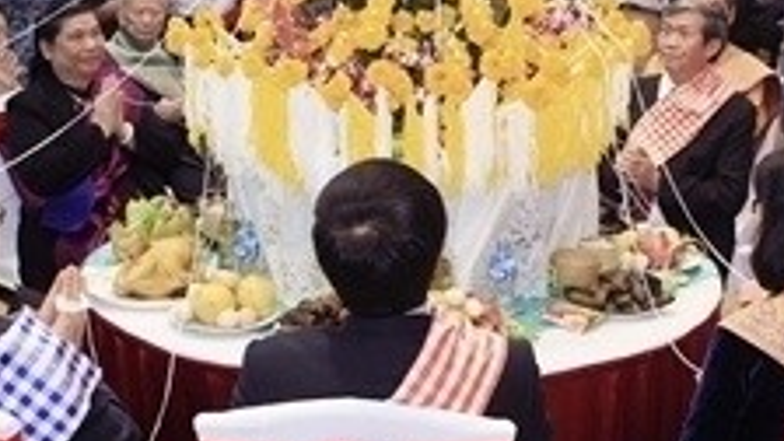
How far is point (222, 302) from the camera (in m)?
2.821
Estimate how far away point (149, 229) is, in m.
3.117
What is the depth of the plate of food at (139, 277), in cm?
299.4
